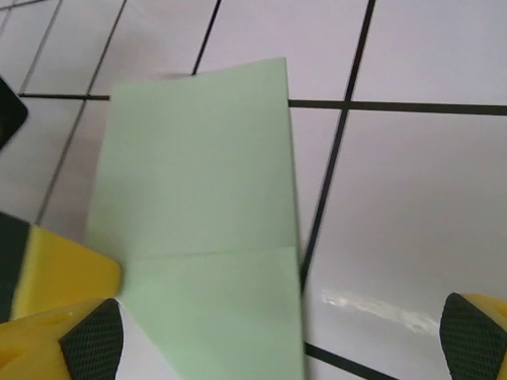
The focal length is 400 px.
From where the picture was taken, the plane seen at <197, 177> is about 205 mm away.
The side of the gripper that the plane seen at <197, 177> is on is the left.
